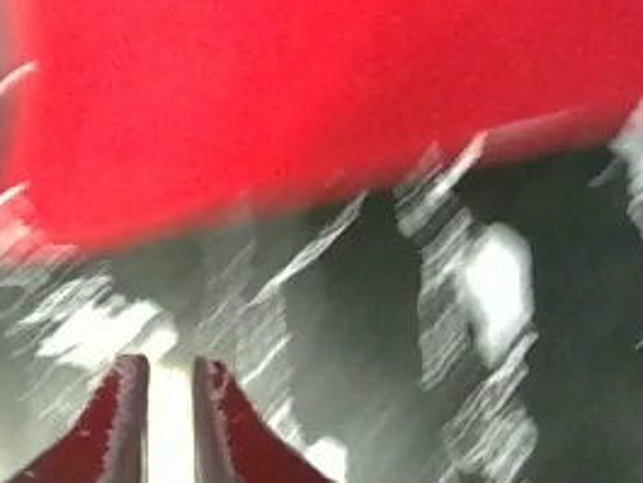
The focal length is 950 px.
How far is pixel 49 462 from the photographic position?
9.7cm

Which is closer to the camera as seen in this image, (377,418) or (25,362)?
(377,418)

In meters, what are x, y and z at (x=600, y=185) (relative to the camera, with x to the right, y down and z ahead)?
(0.066, -0.013, 0.240)

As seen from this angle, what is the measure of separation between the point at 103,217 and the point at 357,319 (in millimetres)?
79

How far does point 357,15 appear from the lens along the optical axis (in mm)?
236

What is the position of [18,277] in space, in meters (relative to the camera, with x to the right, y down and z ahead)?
(-0.093, 0.011, 0.281)

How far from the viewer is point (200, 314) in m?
0.268

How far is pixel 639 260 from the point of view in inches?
9.45

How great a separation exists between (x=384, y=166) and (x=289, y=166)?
24 mm

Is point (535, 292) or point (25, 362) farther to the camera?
point (25, 362)

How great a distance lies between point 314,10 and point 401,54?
0.024 metres

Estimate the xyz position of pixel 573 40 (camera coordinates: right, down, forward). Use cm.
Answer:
(5.7, -4.6, 22.9)

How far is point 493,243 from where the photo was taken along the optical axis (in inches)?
9.74

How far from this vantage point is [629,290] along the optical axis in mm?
241

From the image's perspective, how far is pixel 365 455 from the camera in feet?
0.854

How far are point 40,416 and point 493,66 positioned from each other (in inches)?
6.54

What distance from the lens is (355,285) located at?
257 millimetres

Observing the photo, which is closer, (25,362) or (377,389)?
(377,389)

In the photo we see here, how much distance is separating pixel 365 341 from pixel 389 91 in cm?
6.6

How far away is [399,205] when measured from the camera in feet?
0.826

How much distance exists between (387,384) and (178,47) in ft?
0.346
